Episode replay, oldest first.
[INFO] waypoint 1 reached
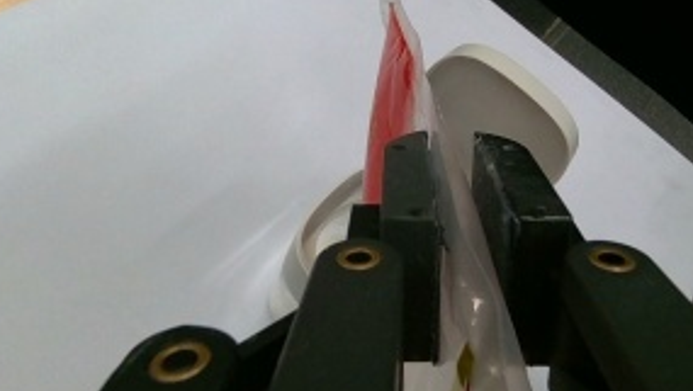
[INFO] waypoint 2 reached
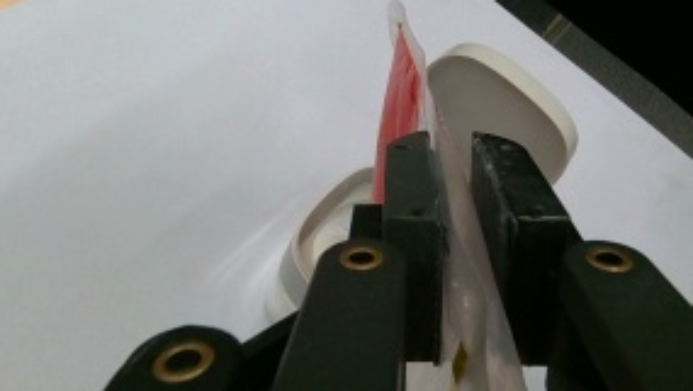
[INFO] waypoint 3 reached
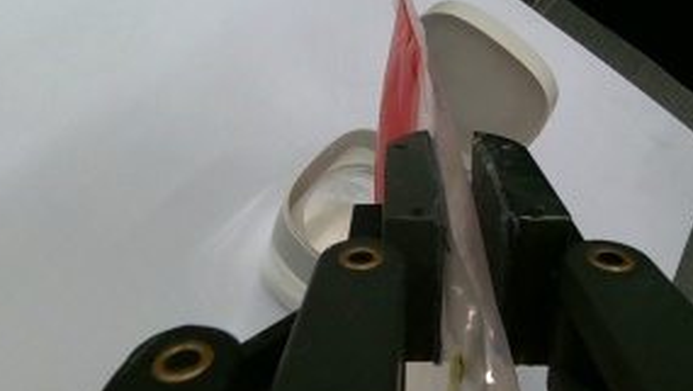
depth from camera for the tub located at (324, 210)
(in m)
Approximately 0.254 meters
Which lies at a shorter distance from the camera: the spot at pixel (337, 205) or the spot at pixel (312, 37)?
The spot at pixel (337, 205)
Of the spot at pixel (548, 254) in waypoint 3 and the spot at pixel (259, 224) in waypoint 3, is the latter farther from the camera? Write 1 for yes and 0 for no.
1
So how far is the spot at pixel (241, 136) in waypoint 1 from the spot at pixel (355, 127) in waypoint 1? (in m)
Approximately 0.083 meters
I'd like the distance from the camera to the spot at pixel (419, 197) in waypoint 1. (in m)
Approximately 0.085 meters
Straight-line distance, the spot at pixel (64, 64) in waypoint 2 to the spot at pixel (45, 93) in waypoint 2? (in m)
Approximately 0.025 meters
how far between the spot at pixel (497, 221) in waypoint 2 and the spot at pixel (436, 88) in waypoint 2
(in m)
Approximately 0.151 meters
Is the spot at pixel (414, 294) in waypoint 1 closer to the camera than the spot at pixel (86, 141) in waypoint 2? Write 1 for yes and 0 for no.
1
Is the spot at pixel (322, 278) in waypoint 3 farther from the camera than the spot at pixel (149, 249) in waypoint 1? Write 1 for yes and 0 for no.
0
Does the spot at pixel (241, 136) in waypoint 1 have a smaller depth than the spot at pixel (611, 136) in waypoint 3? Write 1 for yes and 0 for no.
1
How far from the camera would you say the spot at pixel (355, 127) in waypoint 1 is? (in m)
Approximately 0.391 meters
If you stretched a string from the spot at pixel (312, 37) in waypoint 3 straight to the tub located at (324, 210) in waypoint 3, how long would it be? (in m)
Approximately 0.201 meters
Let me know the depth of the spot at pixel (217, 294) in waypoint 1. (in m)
Approximately 0.318 meters
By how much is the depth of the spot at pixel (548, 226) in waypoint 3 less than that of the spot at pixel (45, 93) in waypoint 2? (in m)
0.268 meters
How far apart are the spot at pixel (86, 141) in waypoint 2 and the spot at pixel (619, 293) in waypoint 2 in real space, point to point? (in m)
Approximately 0.339 meters
